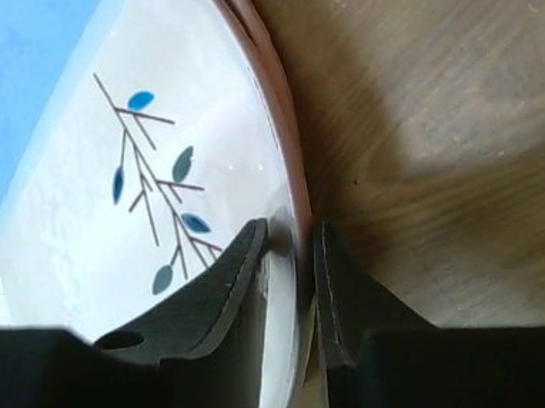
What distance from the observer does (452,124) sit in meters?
0.145

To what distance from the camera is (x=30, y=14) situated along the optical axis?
21.7 centimetres

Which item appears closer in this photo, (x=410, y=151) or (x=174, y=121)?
(x=410, y=151)

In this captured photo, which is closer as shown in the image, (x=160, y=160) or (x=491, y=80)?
(x=491, y=80)

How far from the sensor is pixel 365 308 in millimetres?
88

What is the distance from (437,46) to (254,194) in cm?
6.9

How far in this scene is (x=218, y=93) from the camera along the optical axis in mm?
171

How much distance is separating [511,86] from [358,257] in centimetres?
6.8

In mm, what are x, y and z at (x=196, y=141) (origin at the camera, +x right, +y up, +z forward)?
(-24, 20, 182)

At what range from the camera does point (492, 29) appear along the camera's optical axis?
0.435 feet

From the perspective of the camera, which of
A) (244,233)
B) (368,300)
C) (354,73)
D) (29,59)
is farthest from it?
(29,59)

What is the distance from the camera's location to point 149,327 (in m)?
0.083

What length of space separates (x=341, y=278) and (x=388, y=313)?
0.017 meters

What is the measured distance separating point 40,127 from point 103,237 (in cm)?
5.3

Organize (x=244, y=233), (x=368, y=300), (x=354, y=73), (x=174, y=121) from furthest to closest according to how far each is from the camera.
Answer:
1. (x=174, y=121)
2. (x=354, y=73)
3. (x=244, y=233)
4. (x=368, y=300)

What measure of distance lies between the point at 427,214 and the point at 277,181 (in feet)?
0.144

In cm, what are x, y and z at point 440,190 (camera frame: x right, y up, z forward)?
(4.6, 0.4, 15.1)

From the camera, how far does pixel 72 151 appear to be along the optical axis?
0.220 meters

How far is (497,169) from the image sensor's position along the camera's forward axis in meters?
0.141

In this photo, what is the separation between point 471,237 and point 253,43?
0.267ft

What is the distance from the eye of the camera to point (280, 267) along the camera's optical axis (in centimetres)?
17.0

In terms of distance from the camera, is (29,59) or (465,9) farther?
(29,59)

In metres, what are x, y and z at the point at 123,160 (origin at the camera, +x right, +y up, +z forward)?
(-0.053, 0.016, 0.204)
